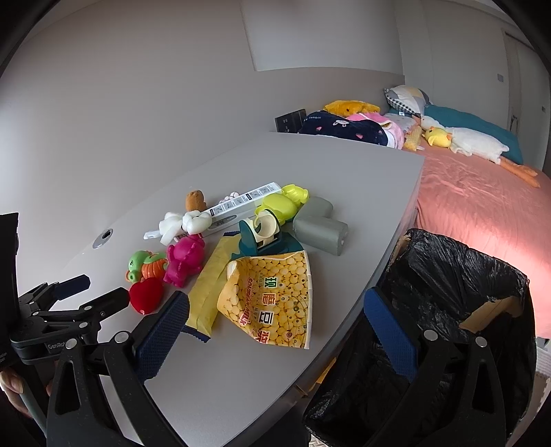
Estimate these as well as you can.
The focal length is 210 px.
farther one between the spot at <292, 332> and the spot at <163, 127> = spot at <163, 127>
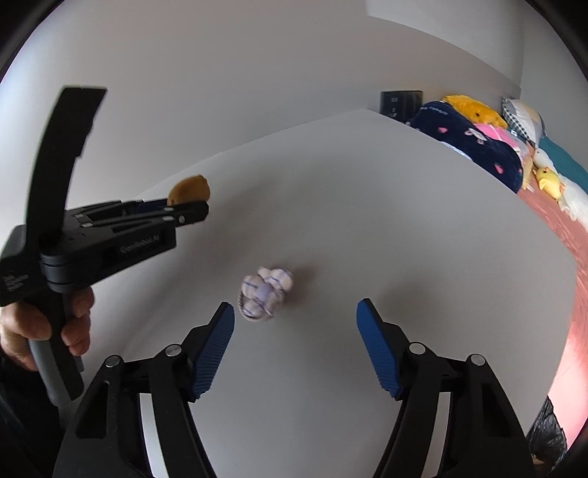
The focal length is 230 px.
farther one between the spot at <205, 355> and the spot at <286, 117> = spot at <286, 117>
